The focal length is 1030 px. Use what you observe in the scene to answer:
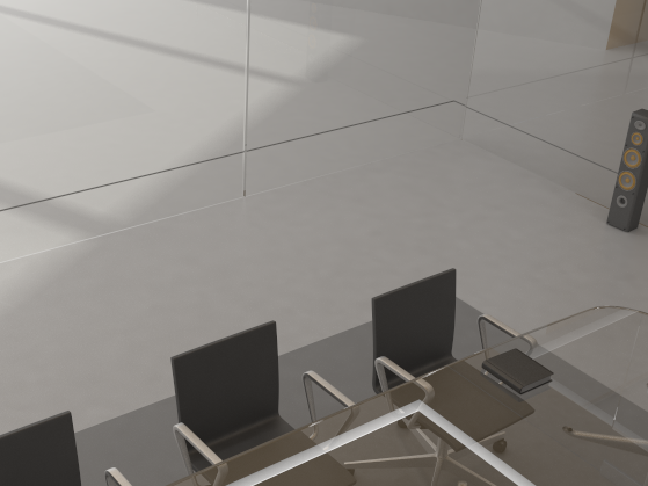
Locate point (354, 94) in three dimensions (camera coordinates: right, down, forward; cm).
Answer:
(19, -93, 654)

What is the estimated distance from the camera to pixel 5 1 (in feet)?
16.0

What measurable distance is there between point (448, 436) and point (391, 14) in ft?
12.6

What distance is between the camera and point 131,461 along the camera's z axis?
407cm

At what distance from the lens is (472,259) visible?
19.0 feet

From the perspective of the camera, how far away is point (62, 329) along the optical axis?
489 cm

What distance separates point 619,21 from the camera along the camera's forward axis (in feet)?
20.0

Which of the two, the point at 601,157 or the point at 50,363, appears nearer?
the point at 50,363

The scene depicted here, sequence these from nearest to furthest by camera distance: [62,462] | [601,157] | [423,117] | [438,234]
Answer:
[62,462]
[438,234]
[601,157]
[423,117]

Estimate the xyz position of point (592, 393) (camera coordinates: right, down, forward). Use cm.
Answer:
(90, 51, 345)

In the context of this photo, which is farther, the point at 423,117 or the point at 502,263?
the point at 423,117

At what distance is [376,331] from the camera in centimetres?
380

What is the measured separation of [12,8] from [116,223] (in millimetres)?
1362

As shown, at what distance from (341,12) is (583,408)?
3.50 m

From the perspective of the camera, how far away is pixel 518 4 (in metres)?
6.66

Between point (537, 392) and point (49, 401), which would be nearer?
point (537, 392)

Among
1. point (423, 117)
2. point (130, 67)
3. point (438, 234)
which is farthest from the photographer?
point (423, 117)

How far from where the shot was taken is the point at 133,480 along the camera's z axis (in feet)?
13.0

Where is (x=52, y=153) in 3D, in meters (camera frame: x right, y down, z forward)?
(-1.41, -0.46, 5.35)

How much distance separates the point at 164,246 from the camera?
5.69 meters

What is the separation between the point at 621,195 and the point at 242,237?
7.38 ft

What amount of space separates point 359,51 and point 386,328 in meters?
2.99

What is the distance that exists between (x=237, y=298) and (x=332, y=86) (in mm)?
1764
